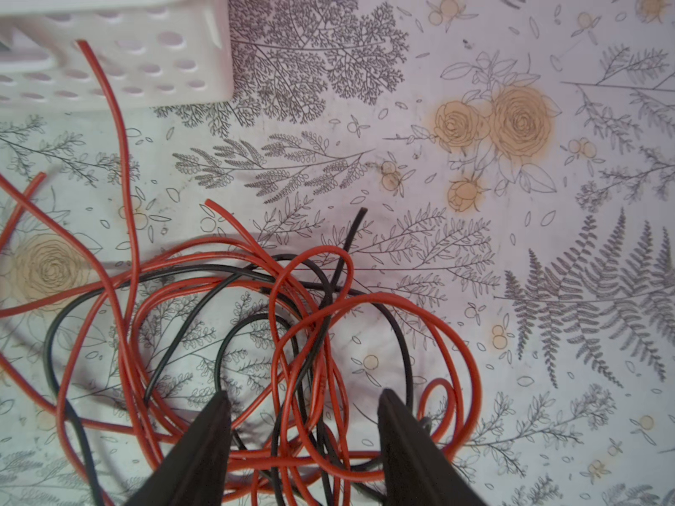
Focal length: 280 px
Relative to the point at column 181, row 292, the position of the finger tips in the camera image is lower.
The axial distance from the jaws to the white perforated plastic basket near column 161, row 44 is 7 cm.
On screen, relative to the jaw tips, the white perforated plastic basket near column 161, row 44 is higher.
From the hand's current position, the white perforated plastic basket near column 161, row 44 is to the left.
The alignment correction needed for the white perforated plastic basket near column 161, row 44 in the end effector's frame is 5 cm left and 10 cm up.
